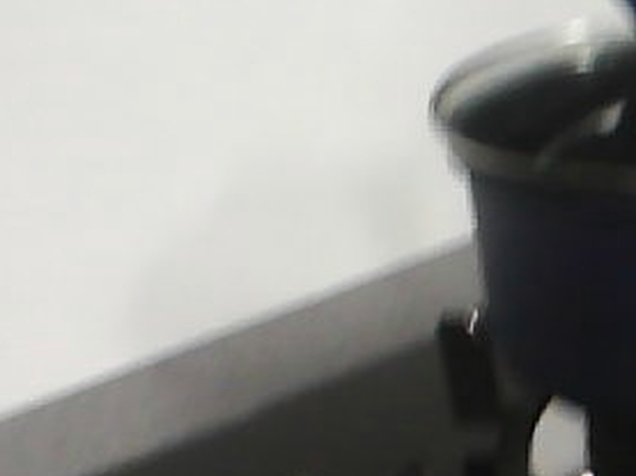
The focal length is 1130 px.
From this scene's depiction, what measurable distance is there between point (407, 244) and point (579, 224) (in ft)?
1.095

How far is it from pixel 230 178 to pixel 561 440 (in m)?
0.230

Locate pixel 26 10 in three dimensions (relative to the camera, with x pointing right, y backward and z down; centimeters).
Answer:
(-13.0, -51.4, -10.2)

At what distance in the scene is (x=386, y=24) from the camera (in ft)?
1.957

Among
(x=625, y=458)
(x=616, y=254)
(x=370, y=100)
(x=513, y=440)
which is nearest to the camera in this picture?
(x=616, y=254)

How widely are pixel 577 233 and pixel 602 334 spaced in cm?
3.3

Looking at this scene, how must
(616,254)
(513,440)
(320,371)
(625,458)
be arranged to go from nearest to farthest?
(616,254) → (625,458) → (513,440) → (320,371)

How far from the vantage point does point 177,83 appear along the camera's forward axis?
1.819 ft

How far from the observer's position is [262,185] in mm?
590

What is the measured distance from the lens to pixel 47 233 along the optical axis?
0.545 m

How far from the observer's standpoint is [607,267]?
0.310 metres

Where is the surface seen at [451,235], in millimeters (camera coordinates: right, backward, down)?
(78, -655, -1)

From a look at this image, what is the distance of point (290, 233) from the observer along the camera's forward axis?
606mm

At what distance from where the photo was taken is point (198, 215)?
1.899 feet

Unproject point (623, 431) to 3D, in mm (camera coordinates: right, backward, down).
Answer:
(95, -349, 60)

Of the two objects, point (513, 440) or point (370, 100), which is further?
point (370, 100)

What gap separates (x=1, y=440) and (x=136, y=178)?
0.454 ft

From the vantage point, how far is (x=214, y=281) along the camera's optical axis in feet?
1.951

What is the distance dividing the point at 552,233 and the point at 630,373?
0.154 feet

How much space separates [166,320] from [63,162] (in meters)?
0.101

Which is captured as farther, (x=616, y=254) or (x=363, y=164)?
(x=363, y=164)

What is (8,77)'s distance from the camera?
1.699 feet

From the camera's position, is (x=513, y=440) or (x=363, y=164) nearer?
(x=513, y=440)
